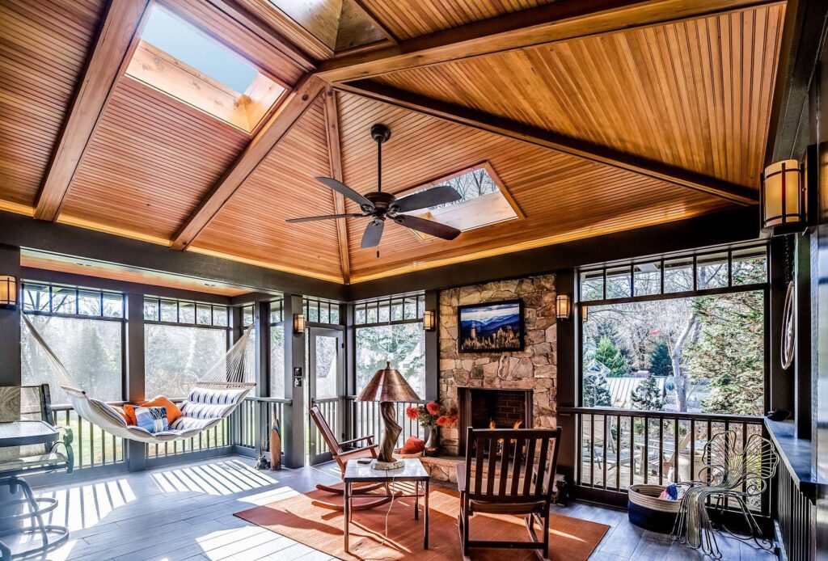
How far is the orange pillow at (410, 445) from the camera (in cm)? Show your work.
Edge pixels: (401, 447), (424, 447)
Actual size ≈ 30.1 cm
Apparent size = 424 - 401 = 23 px
Focal length ≈ 450 px
Distance from the camera = focal length × actual size / apparent size = 450 × 30.1 / 23 = 588.9 cm
